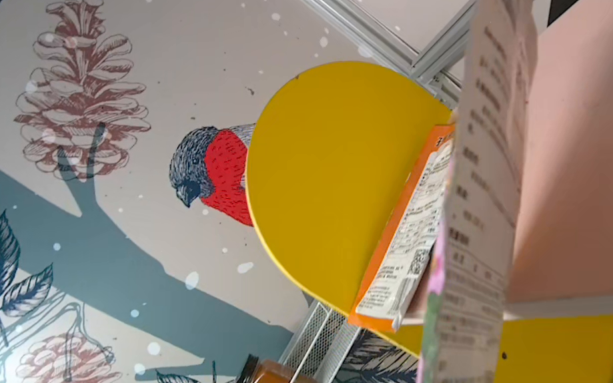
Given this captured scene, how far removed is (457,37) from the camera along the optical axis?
58.8cm

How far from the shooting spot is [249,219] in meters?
0.745

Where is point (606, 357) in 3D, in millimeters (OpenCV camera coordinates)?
(292, 152, 379)

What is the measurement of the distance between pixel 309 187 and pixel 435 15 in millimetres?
417

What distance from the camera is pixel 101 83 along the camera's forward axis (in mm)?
738

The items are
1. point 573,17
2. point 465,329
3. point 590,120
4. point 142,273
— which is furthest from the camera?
point 142,273

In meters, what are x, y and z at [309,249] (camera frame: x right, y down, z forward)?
(0.006, 0.041, 0.345)

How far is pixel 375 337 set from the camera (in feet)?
2.452

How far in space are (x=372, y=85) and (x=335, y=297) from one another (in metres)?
0.174

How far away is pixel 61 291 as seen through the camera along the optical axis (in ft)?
2.344

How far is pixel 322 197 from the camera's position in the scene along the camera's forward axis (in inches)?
14.07

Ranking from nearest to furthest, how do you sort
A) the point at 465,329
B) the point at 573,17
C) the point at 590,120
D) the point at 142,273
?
the point at 465,329, the point at 590,120, the point at 573,17, the point at 142,273

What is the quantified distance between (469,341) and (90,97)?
0.736 meters

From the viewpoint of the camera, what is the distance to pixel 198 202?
0.740m

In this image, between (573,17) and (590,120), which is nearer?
(590,120)

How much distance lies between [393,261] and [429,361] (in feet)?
0.773

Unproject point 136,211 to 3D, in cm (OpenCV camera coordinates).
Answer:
(-23.6, 3.0, 73.2)

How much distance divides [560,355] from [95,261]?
631mm

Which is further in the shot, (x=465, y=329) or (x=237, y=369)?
(x=237, y=369)

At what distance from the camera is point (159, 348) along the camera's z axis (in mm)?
720

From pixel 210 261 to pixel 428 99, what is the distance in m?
0.456

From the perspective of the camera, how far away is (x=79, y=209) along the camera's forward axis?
0.725m

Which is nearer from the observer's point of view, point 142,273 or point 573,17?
point 573,17
